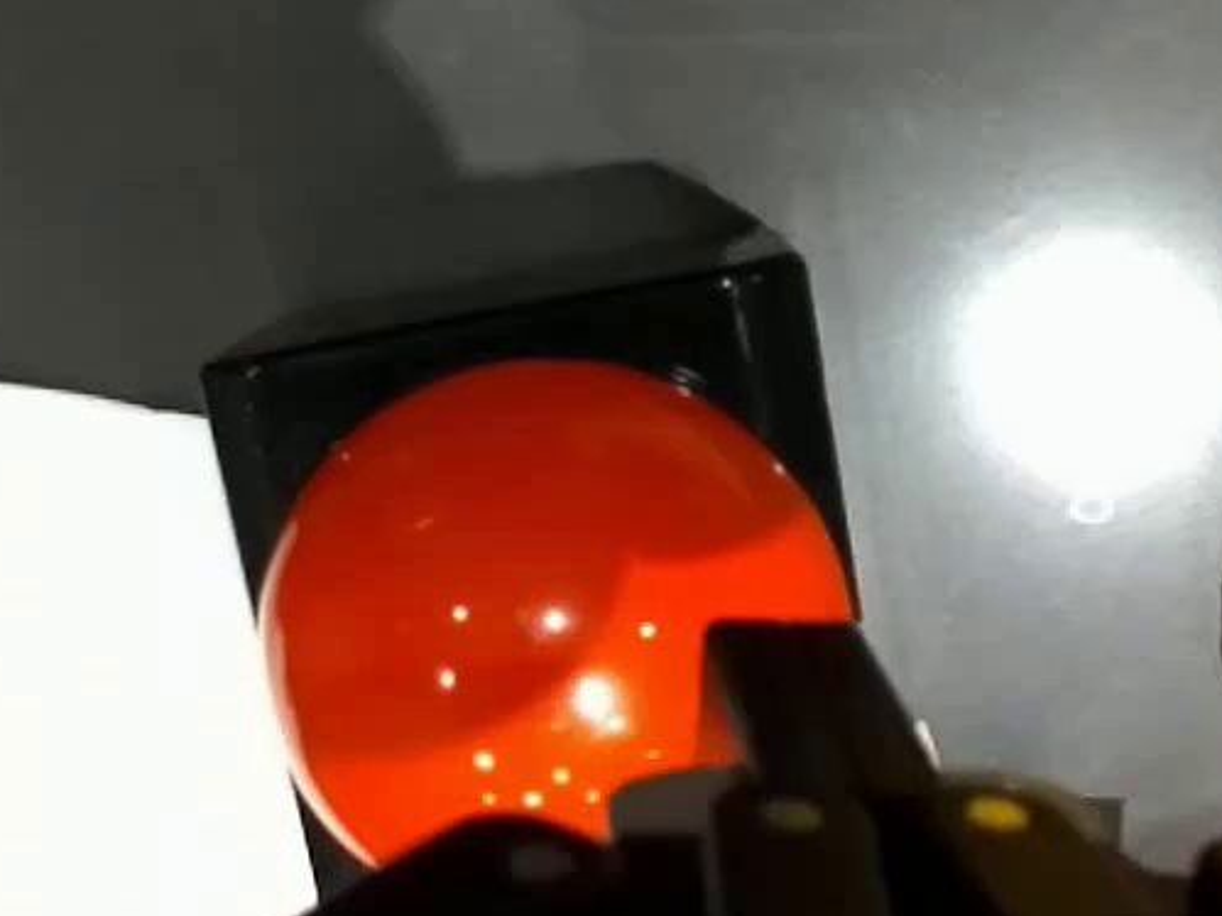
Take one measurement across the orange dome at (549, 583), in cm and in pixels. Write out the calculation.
True size ≈ 8.3 cm
Endpoints: (290, 757), (760, 443)
Size in the image = √((760 − 290)² + (757 − 443)²) = 565 px
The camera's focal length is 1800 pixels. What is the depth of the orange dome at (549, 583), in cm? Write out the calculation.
Distance = focal length × true size ÷ size in the image = 1800 × 8.3 ÷ 565 = 26.4 cm
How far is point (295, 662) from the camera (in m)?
0.265
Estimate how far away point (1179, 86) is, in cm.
32.4
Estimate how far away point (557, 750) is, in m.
0.253
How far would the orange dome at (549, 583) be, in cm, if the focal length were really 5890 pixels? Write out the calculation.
Distance = focal length × true size ÷ size in the image = 5890 × 8.3 ÷ 565 = 86.5 cm
